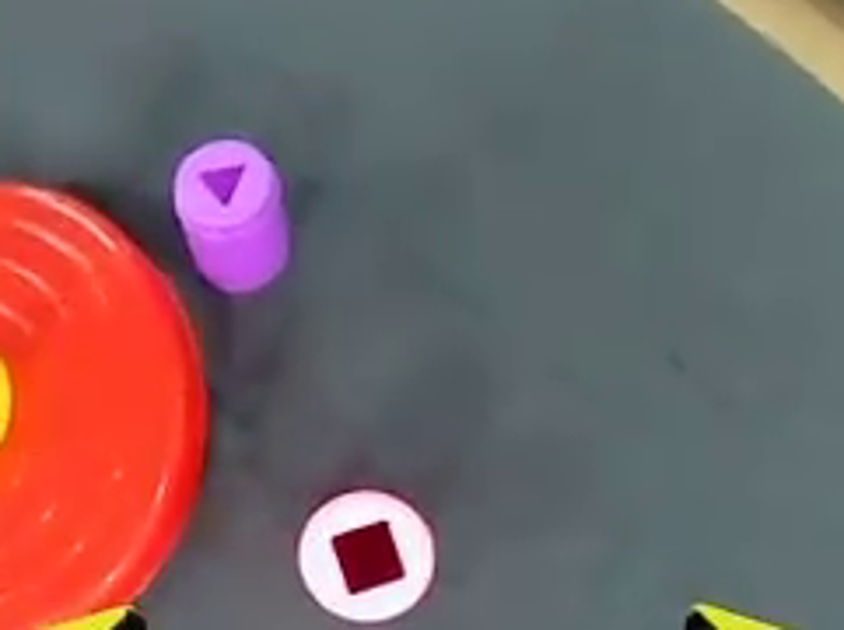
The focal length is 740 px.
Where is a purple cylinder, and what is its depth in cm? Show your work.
Location: (229, 211)
Edges: (182, 227), (282, 207)
Size in the image = sqrt((282 - 182)**2 + (227 - 207)**2) = 102 px
Actual size ~ 3.1 cm
Distance from the camera = focal length * actual size / size in the image = 740 * 3.1 / 102 = 22.5 cm
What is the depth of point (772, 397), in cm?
27.6
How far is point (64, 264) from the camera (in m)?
0.229
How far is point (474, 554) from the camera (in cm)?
24.7
